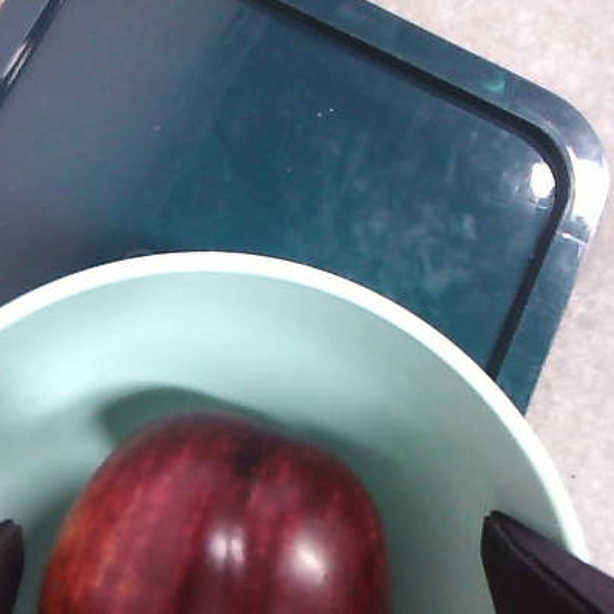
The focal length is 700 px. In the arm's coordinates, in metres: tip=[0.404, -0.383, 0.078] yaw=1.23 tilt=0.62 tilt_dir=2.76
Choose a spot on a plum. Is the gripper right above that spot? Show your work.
Plum: pixel (215, 583)
Going straight down, the gripper lands at: (261, 536)
Error right in the picture ≈ -0.008 m
Error up in the picture ≈ -0.008 m
Picture right, in the arm's axes = (cos(yaw), sin(yaw)) = (cos(1.23), sin(1.23)) = (0.334, 0.942)
Picture up, in the arm's axes = (-sin(yaw), cos(yaw)) = (-0.942, 0.334)
Move = error right × picture right + error up × picture up = -0.008 × (0.334, 0.942) + (-0.008) × (-0.942, 0.334) = (0.005, -0.010) m
Goal = tip + move = (0.404, -0.383) + (0.005, -0.010) = (0.409, -0.393) m
Length of the move = √(0.005² + (-0.010)²) = 0.011 m
Lined up (within 0.02 m)? 0.011 < 0.02, so yes
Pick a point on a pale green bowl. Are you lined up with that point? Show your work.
Pale green bowl: pixel (215, 273)
Going straight down, the gripper lands at: (261, 536)
Error right in the picture ≈ -0.008 m
Error up in the picture ≈ 0.044 m
Picture right, in the arm's axes = (cos(yaw), sin(yaw)) = (cos(1.23), sin(1.23)) = (0.334, 0.942)
Picture up, in the arm's axes = (-sin(yaw), cos(yaw)) = (-0.942, 0.334)
Move = error right × picture right + error up × picture up = -0.008 × (0.334, 0.942) + 0.044 × (-0.942, 0.334) = (-0.044, 0.007) m
Goal = tip + move = (0.404, -0.383) + (-0.044, 0.007) = (0.360, -0.376) m
Length of the move = √((-0.044)² + 0.007²) = 0.045 m
Lined up (within 0.02 m)? 0.045 ≥ 0.02, so no
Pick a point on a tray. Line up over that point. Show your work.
Tray: pixel (290, 136)
Going straight down, the gripper lands at: (261, 536)
Error right in the picture ≈ 0.010 m
Error up in the picture ≈ 0.104 m
Picture right, in the arm's axes = (cos(yaw), sin(yaw)) = (cos(1.23), sin(1.23)) = (0.334, 0.942)
Picture up, in the arm's axes = (-sin(yaw), cos(yaw)) = (-0.942, 0.334)
Move = error right × picture right + error up × picture up = 0.010 × (0.334, 0.942) + 0.104 × (-0.942, 0.334) = (-0.095, 0.044) m
Goal = tip + move = (0.404, -0.383) + (-0.095, 0.044) = (0.309, -0.339) m
Length of the move = √((-0.095)² + 0.044²) = 0.105 m
Lined up to begin with (within 0.02 m)? 0.105 ≥ 0.02, so no
